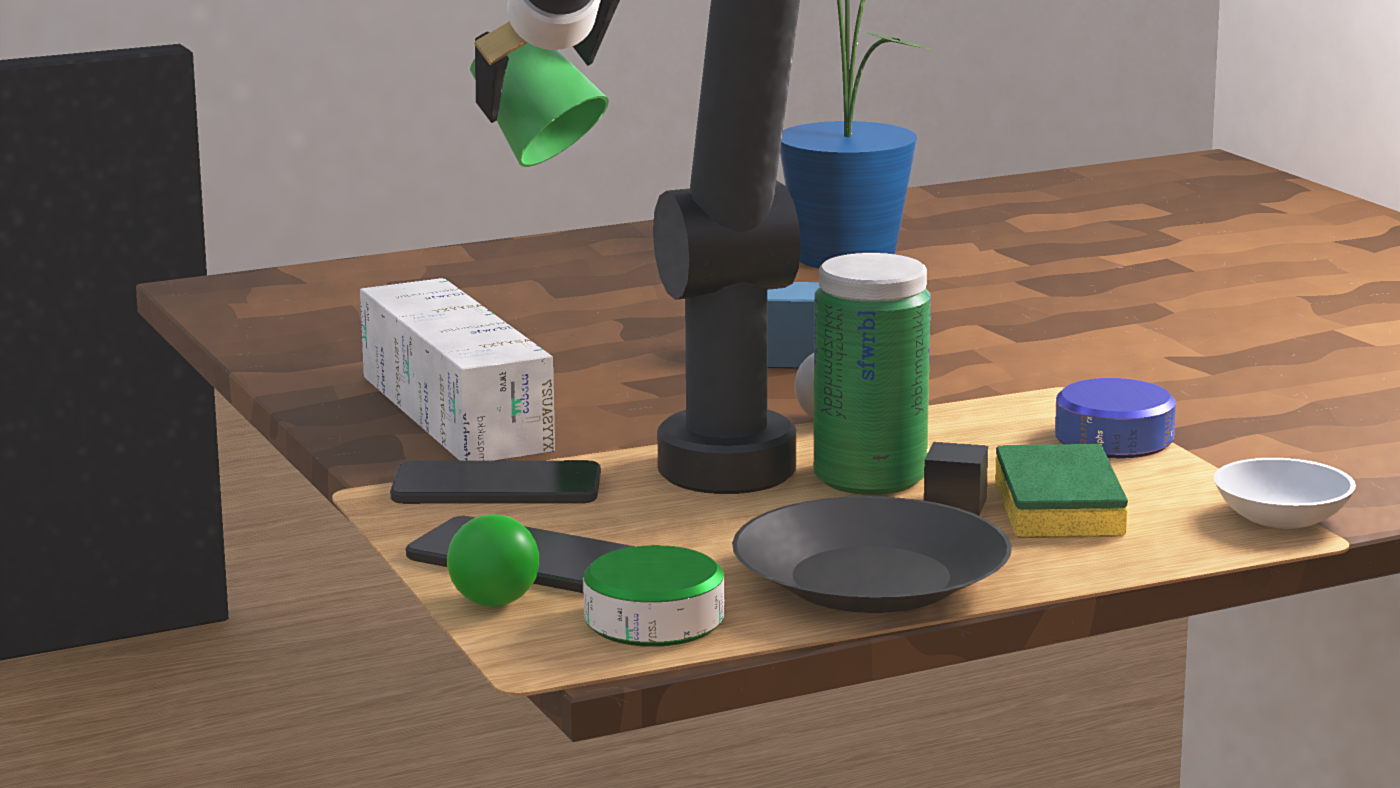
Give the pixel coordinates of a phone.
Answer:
(496, 482)

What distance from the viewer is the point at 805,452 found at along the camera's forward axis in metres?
2.02

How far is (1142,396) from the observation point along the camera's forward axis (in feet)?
6.63

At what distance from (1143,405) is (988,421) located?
12.9 cm

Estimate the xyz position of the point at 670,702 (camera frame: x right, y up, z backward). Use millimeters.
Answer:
(-17, -180, -1649)

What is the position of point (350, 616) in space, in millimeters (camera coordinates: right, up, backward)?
(-466, -296, -3769)

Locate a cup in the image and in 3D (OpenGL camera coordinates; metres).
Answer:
(545, 104), at (-0.125, 0.234, -2.284)

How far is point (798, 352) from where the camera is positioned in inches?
86.86

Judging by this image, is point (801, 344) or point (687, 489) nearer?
point (687, 489)

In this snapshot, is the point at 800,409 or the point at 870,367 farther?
the point at 800,409

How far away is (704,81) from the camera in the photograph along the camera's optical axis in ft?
6.06

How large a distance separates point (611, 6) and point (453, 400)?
1.317 feet

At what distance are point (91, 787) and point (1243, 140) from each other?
4.935 feet

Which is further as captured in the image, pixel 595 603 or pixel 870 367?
pixel 870 367

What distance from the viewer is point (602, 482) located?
1.96 m

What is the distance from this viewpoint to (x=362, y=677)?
11.740 feet

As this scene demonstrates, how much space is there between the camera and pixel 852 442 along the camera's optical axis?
1.92 meters

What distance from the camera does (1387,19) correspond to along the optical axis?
2639 millimetres

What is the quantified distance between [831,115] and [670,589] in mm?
3055
